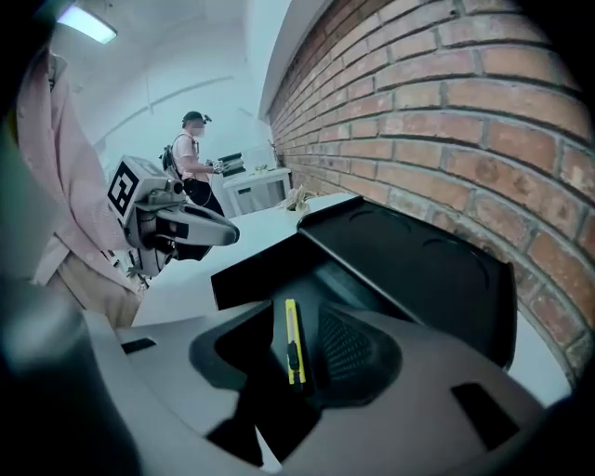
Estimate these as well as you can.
1. Could you tell me how far apart the box at (409, 270) and the knife at (293, 339) really are? Give it in inches. Number only.
5.2
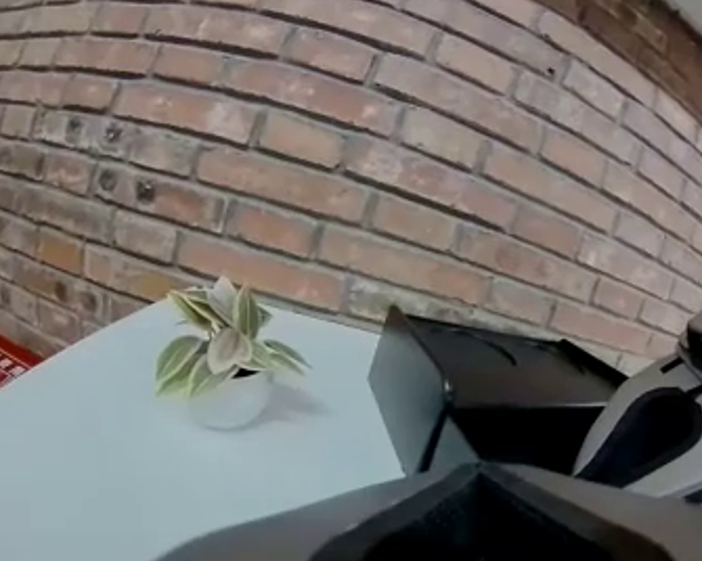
2. Could you tell me how far apart the box at (489, 400) and pixel (357, 214) really are? Give it in inches. Number only.
11.7
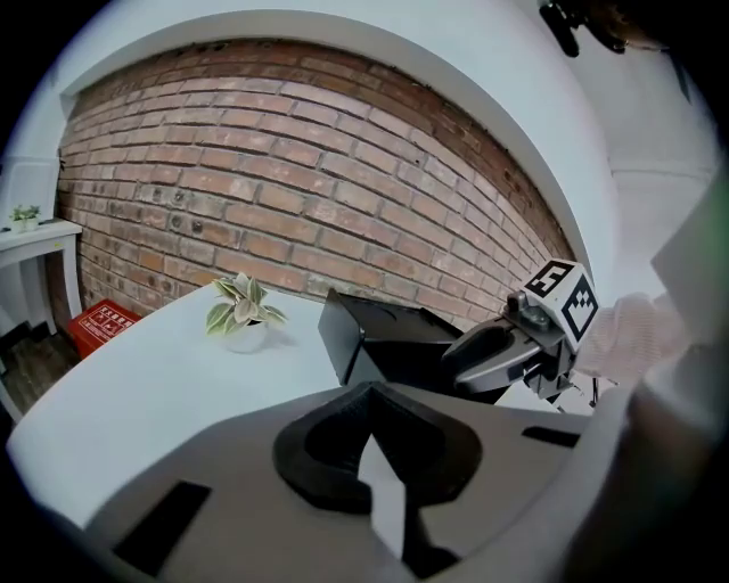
3. Could you tell me how far apart the box at (387, 342) and pixel (506, 195) really are? Give it in inches. Number only.
27.0
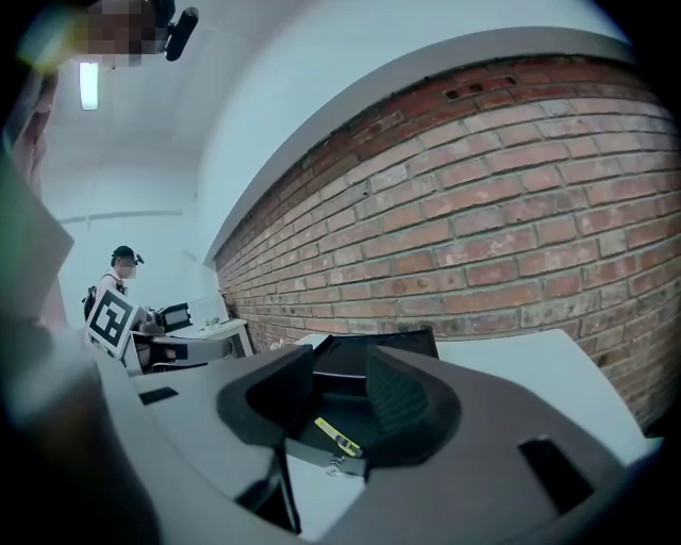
4. Could you tell me how far apart pixel (213, 310) and pixel (268, 229) really are? Give it in inches. Number only.
35.9
